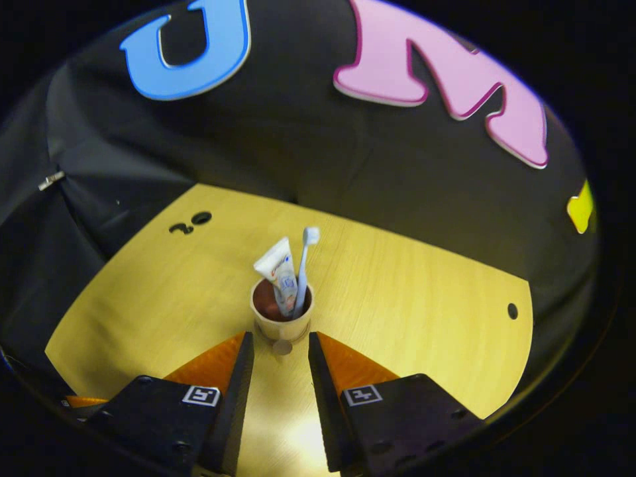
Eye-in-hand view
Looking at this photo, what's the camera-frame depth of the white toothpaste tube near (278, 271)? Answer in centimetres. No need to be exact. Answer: 21 centimetres
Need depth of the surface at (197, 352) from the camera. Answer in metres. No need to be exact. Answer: 0.25 metres
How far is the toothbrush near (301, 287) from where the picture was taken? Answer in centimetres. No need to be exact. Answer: 25 centimetres
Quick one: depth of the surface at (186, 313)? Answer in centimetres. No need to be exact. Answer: 29 centimetres
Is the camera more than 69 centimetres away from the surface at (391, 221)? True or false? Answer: false
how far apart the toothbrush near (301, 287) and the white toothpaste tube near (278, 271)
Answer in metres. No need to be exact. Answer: 0.05 metres
